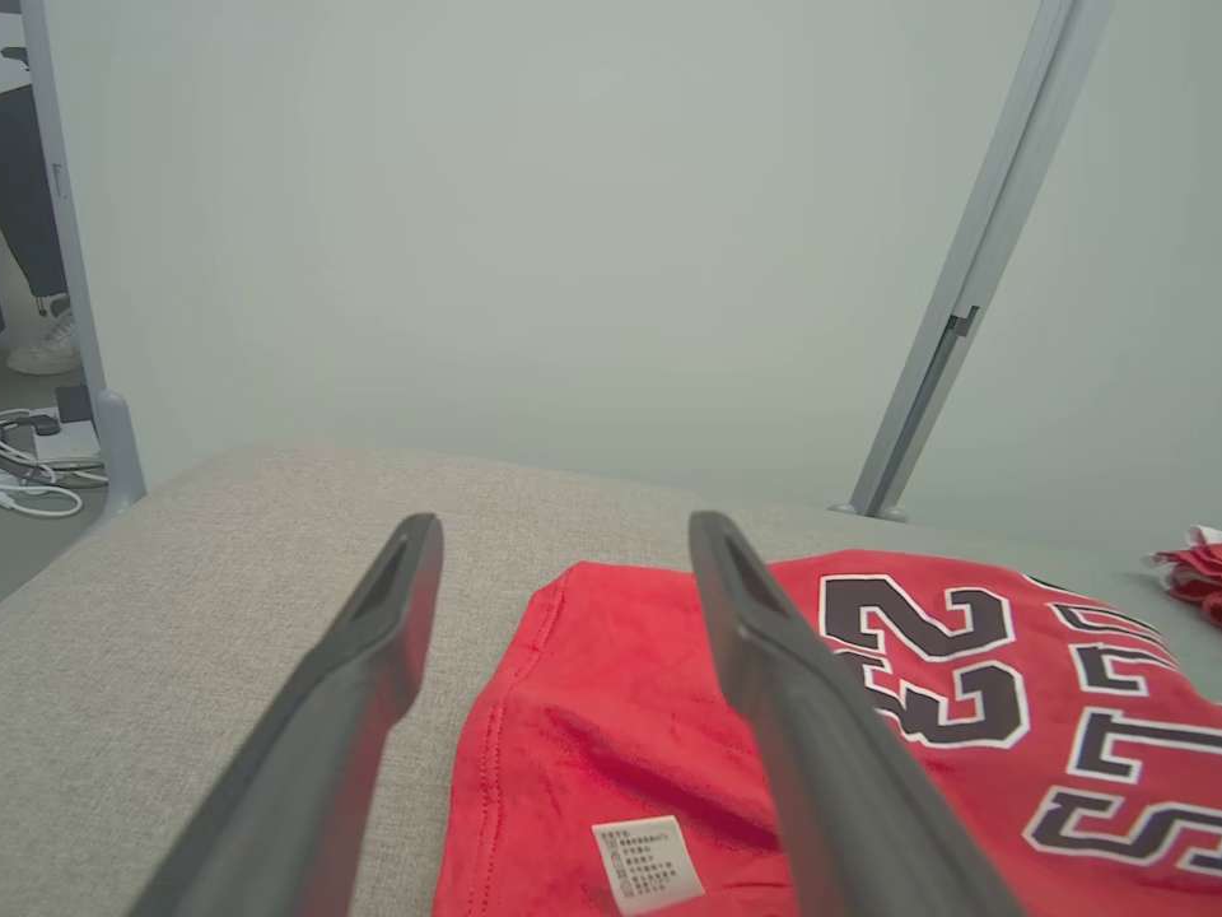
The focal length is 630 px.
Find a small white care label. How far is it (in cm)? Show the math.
Location: (656, 883)
Endpoints: (607, 873), (686, 848)
Span in the image = √((686 - 607)² + (873 - 848)²) = 83 px
Actual span ≈ 2.5 cm
Depth = focal length × actual span / span in the image = 630 × 2.5 / 83 = 19.0 cm
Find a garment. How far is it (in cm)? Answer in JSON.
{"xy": [1147, 804], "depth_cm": 19.8}
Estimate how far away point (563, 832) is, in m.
0.202
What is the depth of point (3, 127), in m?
1.251
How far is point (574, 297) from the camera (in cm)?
69.7
